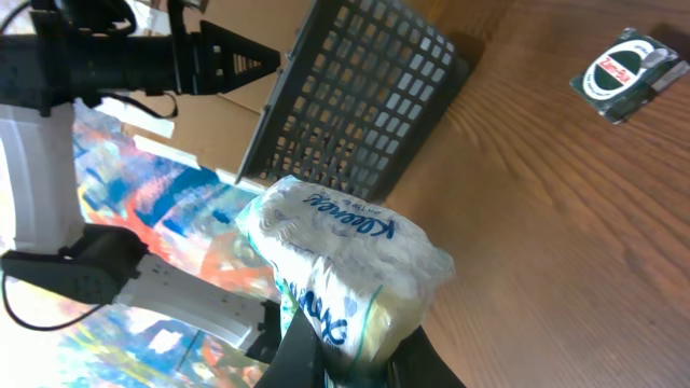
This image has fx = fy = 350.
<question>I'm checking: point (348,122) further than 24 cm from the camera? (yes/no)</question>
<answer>yes</answer>
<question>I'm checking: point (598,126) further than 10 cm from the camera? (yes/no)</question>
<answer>yes</answer>
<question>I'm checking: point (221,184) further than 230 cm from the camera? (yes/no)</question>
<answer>no</answer>
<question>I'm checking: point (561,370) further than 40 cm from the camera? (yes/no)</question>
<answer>no</answer>
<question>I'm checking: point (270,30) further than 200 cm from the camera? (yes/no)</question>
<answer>no</answer>
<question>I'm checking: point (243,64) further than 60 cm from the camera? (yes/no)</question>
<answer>no</answer>
